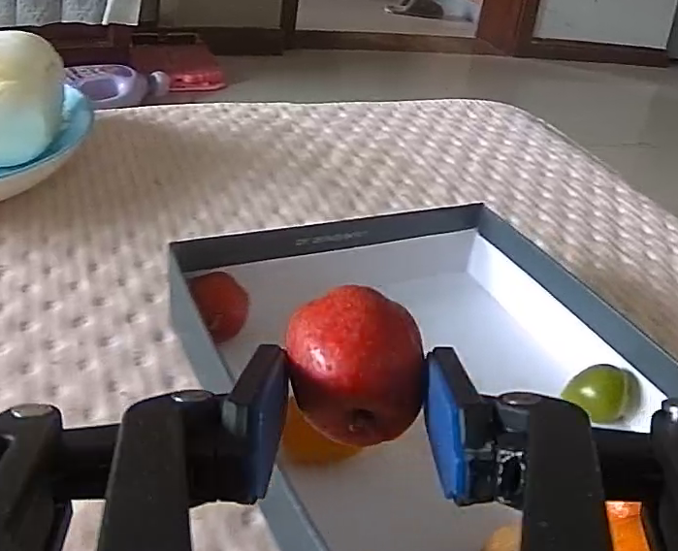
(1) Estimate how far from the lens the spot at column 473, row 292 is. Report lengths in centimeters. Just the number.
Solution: 38.1
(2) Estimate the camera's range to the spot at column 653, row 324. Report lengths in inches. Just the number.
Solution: 14.9
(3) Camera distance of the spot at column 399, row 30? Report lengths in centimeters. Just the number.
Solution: 274.4
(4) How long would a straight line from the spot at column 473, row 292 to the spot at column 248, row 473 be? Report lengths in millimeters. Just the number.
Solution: 286
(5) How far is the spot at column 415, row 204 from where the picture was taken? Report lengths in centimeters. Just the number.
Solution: 46.6
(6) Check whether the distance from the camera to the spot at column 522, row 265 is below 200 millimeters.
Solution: No.
